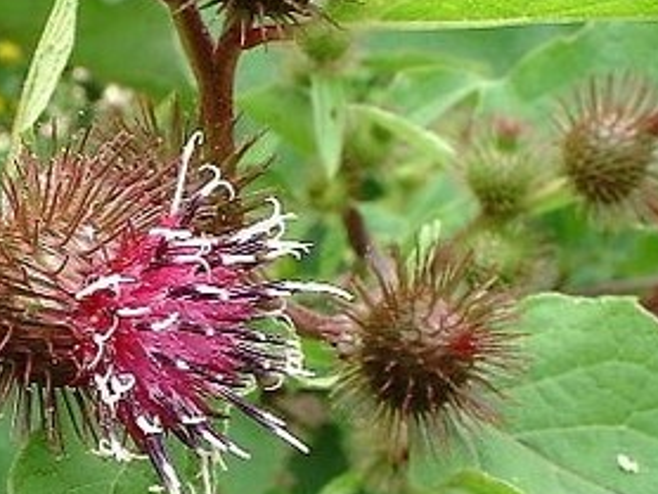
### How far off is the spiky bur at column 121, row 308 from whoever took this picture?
11.4in

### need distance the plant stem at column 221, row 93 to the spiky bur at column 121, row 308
1.7in

